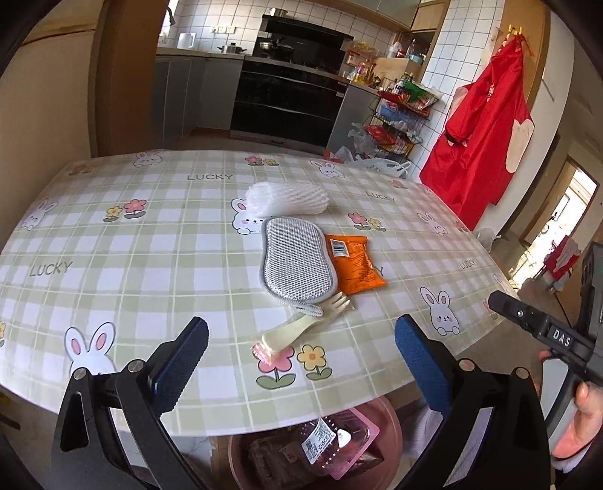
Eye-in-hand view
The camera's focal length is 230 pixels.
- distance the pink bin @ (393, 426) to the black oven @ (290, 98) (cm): 213.3
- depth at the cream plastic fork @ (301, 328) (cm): 22.9
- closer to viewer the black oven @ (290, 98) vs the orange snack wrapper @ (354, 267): orange snack wrapper
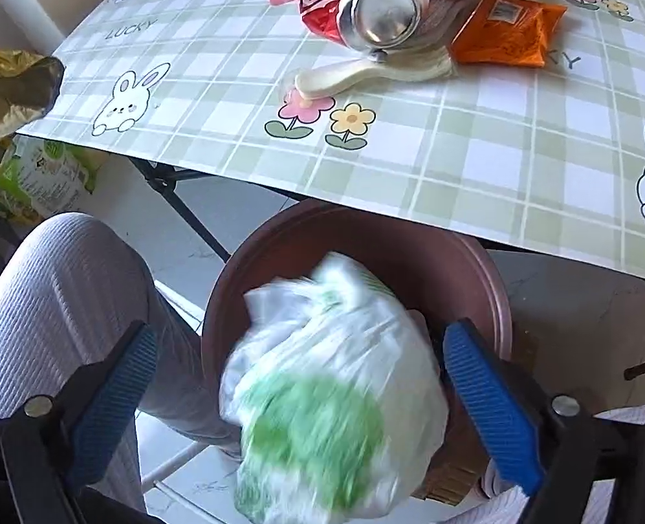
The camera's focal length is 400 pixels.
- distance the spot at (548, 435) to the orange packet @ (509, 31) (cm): 30.0
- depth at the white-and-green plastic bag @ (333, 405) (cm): 21.3
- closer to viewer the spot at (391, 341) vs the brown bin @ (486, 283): spot at (391, 341)
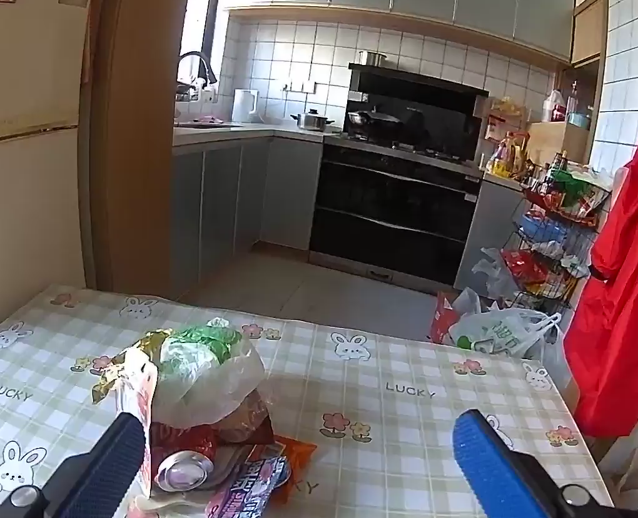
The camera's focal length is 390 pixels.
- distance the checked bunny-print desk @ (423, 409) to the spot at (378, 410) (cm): 8.3
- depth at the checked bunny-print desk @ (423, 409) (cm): 59.9
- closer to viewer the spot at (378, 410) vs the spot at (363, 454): spot at (363, 454)
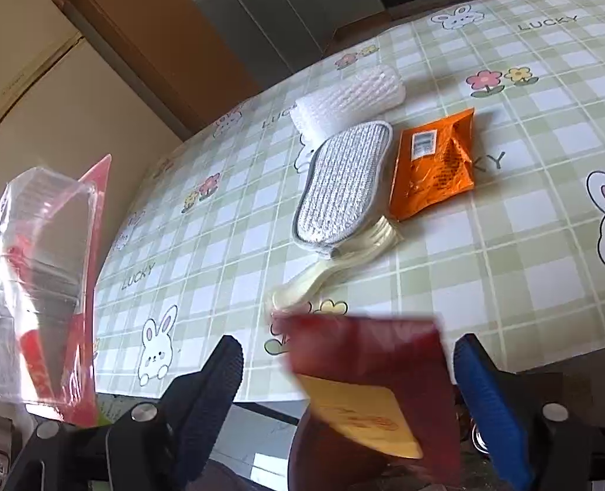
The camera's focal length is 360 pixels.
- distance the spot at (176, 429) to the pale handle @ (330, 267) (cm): 21.5
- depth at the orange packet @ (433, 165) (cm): 28.6
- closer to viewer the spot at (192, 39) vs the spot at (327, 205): spot at (327, 205)
